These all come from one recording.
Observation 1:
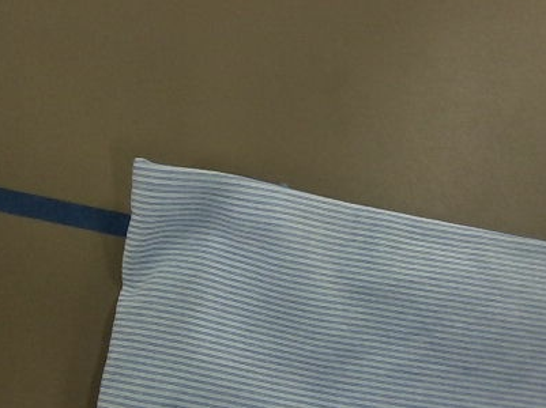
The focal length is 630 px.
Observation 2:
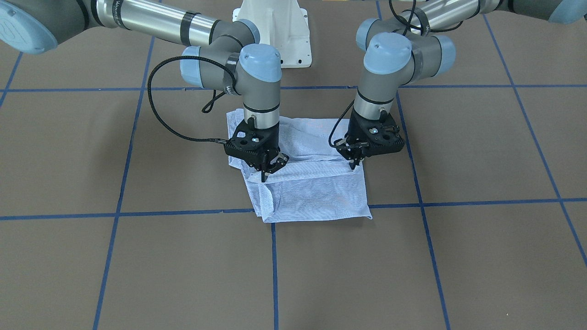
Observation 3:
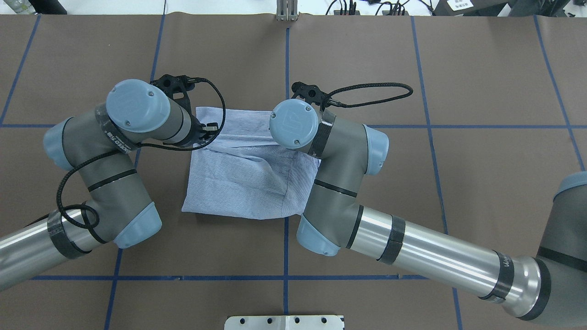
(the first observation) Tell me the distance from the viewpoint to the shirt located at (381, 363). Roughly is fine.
roughly 10 inches

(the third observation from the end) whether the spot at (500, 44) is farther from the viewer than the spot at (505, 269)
yes

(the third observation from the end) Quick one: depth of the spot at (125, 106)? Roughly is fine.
roughly 11 inches

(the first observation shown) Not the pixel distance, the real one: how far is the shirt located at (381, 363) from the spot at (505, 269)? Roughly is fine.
roughly 3 inches

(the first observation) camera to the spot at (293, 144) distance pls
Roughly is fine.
roughly 11 inches

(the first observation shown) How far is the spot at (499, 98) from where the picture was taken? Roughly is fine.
roughly 12 inches

